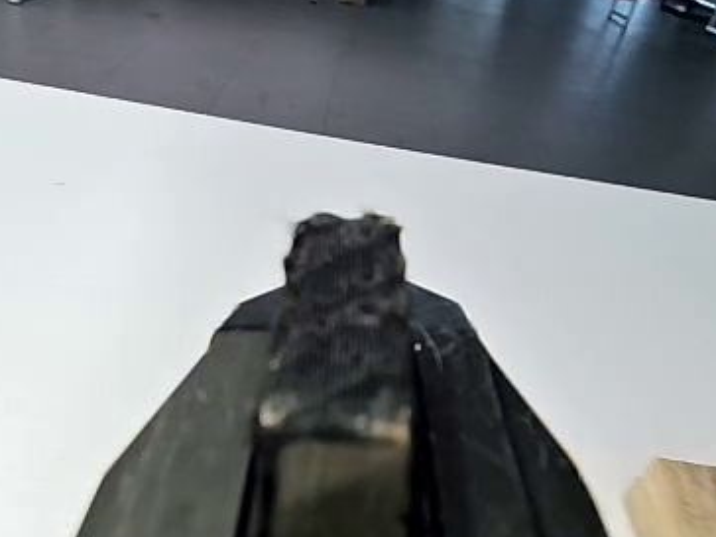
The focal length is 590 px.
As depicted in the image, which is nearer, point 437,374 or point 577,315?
point 437,374

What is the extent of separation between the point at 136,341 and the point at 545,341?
0.619 feet

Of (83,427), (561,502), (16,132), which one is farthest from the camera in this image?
(16,132)

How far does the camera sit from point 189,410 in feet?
0.22

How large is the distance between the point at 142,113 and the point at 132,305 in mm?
218

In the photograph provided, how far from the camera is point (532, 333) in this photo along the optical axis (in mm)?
295

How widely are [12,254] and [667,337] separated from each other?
32.7cm

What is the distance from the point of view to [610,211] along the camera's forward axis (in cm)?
43.2

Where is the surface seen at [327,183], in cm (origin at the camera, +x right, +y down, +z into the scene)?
(-2.0, -5.6, 39.2)

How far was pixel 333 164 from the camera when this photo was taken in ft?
1.37

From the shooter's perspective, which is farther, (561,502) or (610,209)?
(610,209)

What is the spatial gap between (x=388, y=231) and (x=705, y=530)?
17.0 centimetres

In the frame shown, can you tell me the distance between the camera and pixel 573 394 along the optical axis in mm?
262

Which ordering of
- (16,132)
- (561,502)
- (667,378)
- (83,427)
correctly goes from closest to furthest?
(561,502) < (83,427) < (667,378) < (16,132)

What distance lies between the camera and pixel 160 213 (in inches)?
13.00

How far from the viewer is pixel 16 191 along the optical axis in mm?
324

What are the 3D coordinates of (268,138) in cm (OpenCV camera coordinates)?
(-6.5, -9.4, 43.4)

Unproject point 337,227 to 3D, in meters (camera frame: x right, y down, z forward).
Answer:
(-0.003, -0.006, 0.081)

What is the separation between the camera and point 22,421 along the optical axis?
0.677 feet

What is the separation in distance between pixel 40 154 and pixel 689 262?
16.14 inches

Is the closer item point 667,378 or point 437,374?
point 437,374

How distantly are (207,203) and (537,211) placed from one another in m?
0.22

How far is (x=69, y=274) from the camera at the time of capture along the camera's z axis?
0.27 meters
